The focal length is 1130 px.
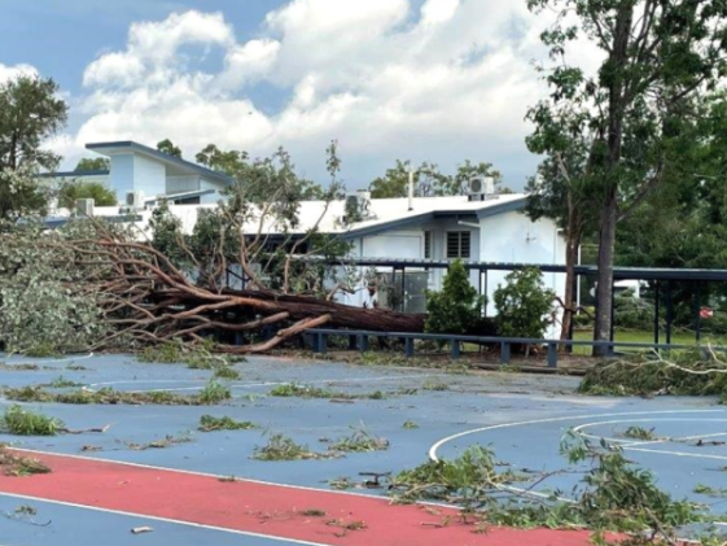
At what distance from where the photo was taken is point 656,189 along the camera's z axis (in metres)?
29.1

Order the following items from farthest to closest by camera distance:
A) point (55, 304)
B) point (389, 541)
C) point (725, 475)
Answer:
point (55, 304), point (725, 475), point (389, 541)

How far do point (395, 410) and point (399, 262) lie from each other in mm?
15969

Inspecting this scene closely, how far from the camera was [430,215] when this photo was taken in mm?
38369

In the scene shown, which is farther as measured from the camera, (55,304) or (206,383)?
(55,304)

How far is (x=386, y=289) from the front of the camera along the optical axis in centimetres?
3500

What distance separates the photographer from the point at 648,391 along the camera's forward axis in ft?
68.1

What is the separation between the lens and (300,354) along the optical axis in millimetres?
28911

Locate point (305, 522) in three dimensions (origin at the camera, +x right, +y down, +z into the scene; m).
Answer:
(-0.47, 1.99, 9.06)

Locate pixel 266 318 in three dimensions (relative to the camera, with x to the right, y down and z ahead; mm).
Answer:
(-2552, 1191, 29726)

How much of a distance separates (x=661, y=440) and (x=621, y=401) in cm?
514

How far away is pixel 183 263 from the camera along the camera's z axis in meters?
31.9

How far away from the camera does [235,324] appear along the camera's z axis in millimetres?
29697

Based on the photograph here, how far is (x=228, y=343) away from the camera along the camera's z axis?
30.7m

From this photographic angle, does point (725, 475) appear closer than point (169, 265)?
Yes

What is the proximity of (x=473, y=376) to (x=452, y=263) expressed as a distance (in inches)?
238

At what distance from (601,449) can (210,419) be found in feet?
16.4

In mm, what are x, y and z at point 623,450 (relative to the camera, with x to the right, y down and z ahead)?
(3084, 2102, 13390)

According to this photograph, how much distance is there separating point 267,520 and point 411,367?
1717 centimetres

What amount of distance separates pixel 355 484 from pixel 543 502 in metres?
1.93

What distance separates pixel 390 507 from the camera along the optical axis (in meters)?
9.69

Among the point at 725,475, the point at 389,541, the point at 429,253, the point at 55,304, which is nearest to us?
the point at 389,541

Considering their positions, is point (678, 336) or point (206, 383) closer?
point (206, 383)
